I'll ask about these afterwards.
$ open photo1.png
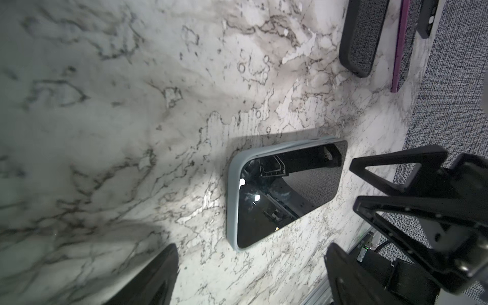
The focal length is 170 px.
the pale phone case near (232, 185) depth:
4.5 in
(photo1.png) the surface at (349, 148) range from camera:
10.0 in
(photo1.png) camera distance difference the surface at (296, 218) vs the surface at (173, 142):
2.9 in
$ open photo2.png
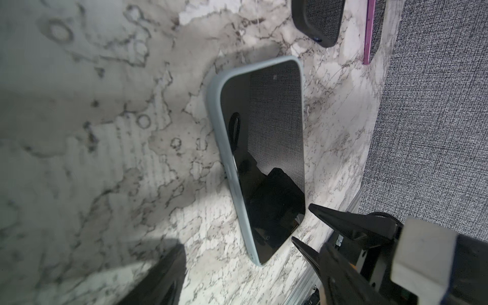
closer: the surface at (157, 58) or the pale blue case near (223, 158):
the surface at (157, 58)
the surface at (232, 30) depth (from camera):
3.6 in
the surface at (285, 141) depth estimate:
5.2 in
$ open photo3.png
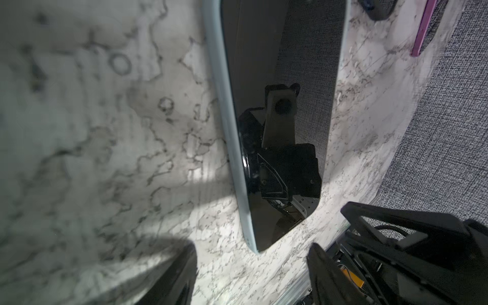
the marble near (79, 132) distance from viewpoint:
1.9 in
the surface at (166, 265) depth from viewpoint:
3.5 in
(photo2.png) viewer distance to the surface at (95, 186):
2.5 in
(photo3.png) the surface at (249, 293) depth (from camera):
6.6 in
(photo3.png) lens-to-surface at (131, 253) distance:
2.9 in
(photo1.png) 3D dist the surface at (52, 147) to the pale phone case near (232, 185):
3.2 in
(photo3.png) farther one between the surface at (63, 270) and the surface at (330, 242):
the surface at (330, 242)
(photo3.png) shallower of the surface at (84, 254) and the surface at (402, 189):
the surface at (84, 254)
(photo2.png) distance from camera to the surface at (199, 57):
3.2 in
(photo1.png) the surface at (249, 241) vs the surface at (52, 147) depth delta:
2.7 in
